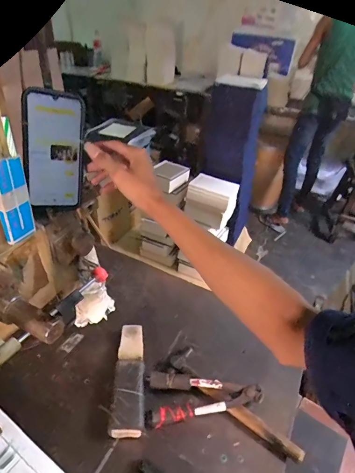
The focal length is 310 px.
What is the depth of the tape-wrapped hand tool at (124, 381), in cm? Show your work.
Edges: (128, 324), (126, 438)
Physical span parallel to the image plane ≈ 21.9 cm
Span in the image = √((128 − 126)² + (438 − 324)²) = 114 px
Distance = focal length × physical span ÷ span in the image = 310 × 21.9 ÷ 114 = 59.6 cm
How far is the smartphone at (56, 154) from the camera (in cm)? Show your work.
Edges: (52, 89), (52, 207)
Physical span parallel to the image plane ≈ 17.2 cm
Span in the image = 207 − 89 = 118 px
Distance = focal length × physical span ÷ span in the image = 310 × 17.2 ÷ 118 = 45.2 cm
